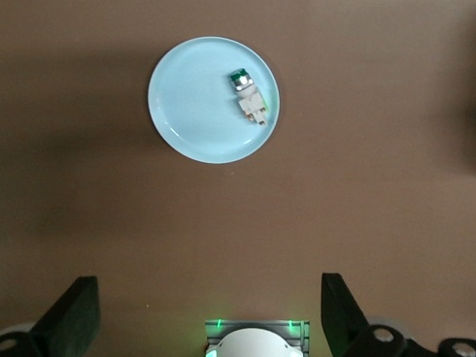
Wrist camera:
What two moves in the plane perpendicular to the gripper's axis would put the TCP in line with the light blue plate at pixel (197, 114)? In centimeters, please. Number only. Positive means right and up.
-4.7, 6.6
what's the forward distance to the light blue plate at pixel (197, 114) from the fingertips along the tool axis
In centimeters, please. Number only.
39.1
